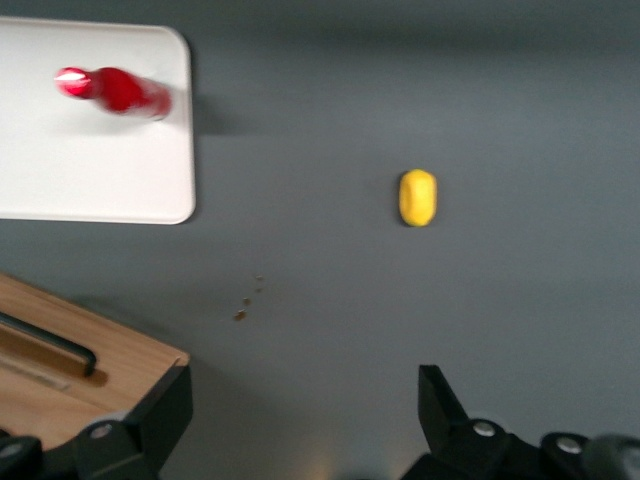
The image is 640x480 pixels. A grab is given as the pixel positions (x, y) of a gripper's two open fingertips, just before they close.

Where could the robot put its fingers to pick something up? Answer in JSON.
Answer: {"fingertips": [[96, 46], [99, 127]]}

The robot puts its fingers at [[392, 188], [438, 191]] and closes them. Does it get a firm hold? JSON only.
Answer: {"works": true}

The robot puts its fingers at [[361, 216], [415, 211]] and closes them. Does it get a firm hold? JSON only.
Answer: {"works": false, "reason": "finger_hits_object"}

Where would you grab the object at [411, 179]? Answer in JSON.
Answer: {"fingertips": [[394, 198], [436, 196]]}

